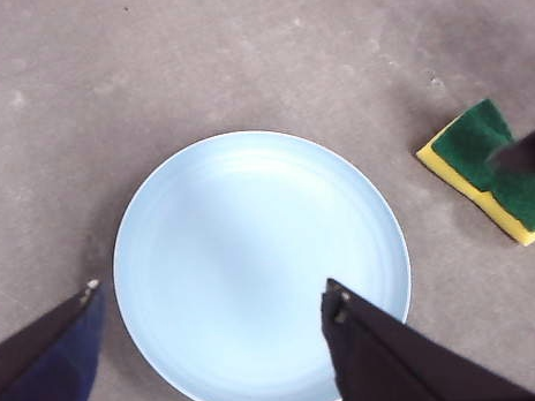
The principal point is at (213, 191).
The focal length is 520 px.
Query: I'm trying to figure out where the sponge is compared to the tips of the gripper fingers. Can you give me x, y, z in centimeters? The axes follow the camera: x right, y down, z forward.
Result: 22.0, -2.2, 25.2
